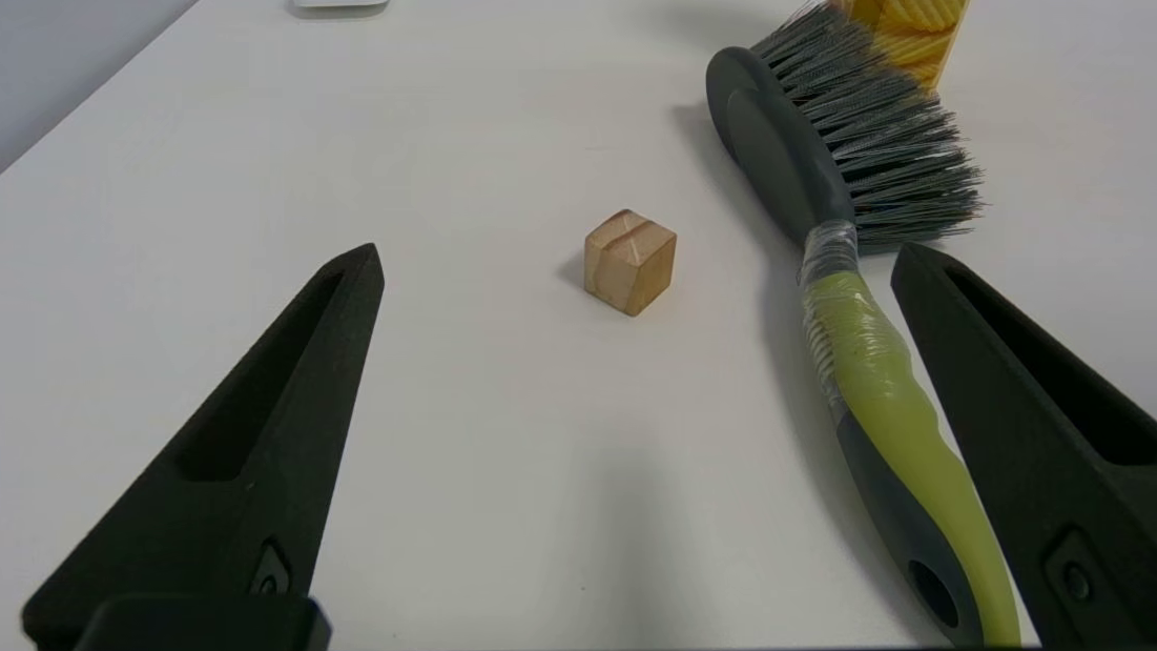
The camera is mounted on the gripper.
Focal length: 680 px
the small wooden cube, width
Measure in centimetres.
Approx. 3.7 cm.
